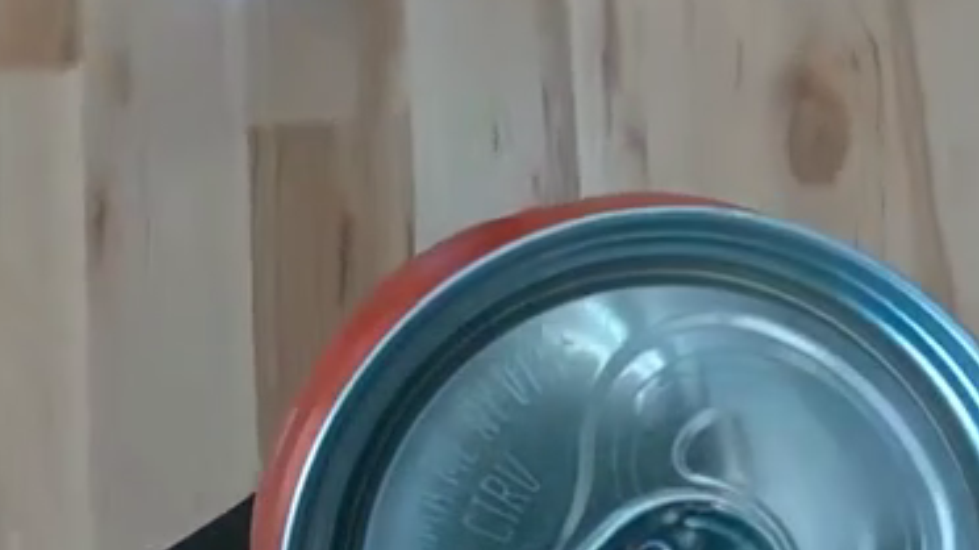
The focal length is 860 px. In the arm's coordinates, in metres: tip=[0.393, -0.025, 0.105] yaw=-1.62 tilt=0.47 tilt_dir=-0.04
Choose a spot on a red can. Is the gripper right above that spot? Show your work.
Red can: at (672, 543)
Going straight down, the gripper lands at: (585, 510)
Gap right in the picture ~ 0.004 m
Gap up in the picture ~ -0.001 m
Picture right, in the arm's axes = (cos(yaw), sin(yaw)) = (cos(-1.62), sin(-1.62)) = (-0.049, -0.999)
Picture up, in the arm's axes = (-sin(yaw), cos(yaw)) = (0.999, -0.049)
Move = gap right * picture right + gap up * picture up = 0.004 * (-0.049, -0.999) + (-0.001) * (0.999, -0.049) = (-0.001, -0.004) m
New position = tip + move = (0.393, -0.025) + (-0.001, -0.004) = (0.392, -0.029) m
Length of the move = sqrt((-0.001)**2 + (-0.004)**2) = 0.004 m
Lined up (within 0.02 m)? 0.004 < 0.02, so yes
